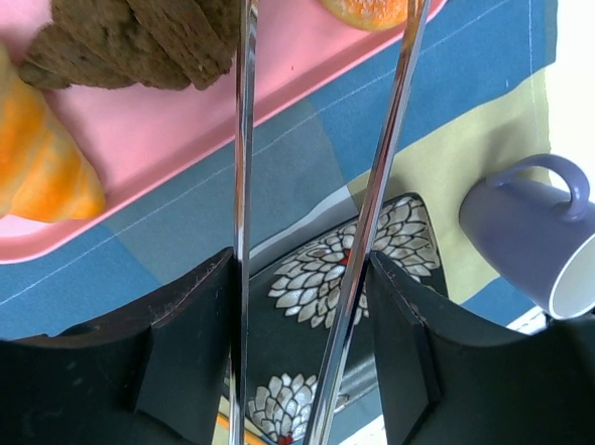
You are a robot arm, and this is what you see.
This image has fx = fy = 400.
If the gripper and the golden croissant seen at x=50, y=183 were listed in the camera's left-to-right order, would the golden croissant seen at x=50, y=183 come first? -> yes
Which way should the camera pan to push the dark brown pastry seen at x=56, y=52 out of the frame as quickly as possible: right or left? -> right
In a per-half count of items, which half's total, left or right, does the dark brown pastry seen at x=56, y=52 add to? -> left
